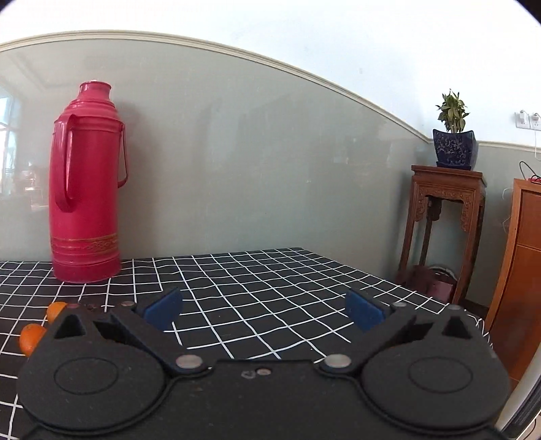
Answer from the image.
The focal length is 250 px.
What's the depth to the potted plant at (454,135), in inches? A rough figure will do. Answer in a sentence.
It's 28 inches away.
Depth comparison between the tabletop at (270,277) and the spot at (88,230): which is farther? Tell me briefly.
Probably the tabletop at (270,277).
Could you check if the tall red thermos flask at (86,189) is closer to the camera than 20 inches? Reply YES or NO.
YES
distance the tabletop at (270,277) and the carved wooden stand at (420,203)
Answer in inches. A rough figure will do. Tell me briefly.
About 29 inches apart.
